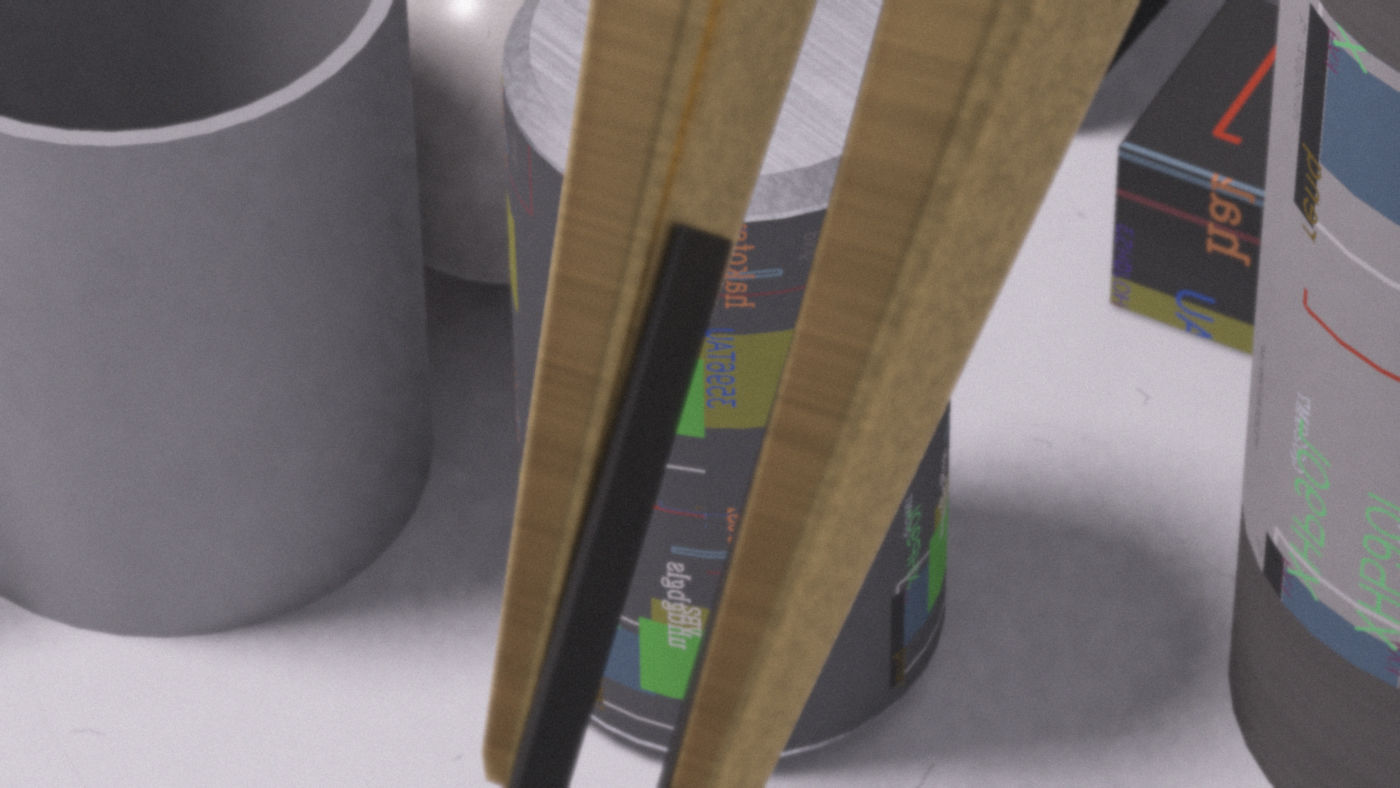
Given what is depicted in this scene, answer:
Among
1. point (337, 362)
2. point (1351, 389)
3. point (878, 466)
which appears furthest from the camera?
point (337, 362)

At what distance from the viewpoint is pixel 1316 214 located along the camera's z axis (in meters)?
0.819

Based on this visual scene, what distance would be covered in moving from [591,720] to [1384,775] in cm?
12.5

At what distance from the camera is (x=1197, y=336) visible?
97.3 centimetres

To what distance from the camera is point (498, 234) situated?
94.8 cm

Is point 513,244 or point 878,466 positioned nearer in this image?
point 878,466

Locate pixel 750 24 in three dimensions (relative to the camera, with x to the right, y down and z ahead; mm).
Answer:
(3, -25, 405)

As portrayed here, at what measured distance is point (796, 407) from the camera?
39.4 centimetres

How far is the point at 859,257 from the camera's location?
39.2 centimetres

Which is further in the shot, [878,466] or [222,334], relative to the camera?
[222,334]

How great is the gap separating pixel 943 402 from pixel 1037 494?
55.0 cm

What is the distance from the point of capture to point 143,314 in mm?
877

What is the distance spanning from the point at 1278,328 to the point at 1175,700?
9.1 centimetres

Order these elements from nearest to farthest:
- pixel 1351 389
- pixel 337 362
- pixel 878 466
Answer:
pixel 878 466 < pixel 1351 389 < pixel 337 362

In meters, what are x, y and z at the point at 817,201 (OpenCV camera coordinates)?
(0.016, -0.027, 0.823)

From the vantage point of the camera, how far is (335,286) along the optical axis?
89.1 cm

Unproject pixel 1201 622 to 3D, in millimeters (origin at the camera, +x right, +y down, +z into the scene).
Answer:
(79, 36, 927)

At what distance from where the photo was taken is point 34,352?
886mm

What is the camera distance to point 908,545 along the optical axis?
88.7cm

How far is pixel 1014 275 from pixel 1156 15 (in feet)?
0.233

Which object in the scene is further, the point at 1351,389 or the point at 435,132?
the point at 435,132

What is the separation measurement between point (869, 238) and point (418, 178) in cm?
55.6

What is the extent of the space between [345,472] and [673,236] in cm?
51.8
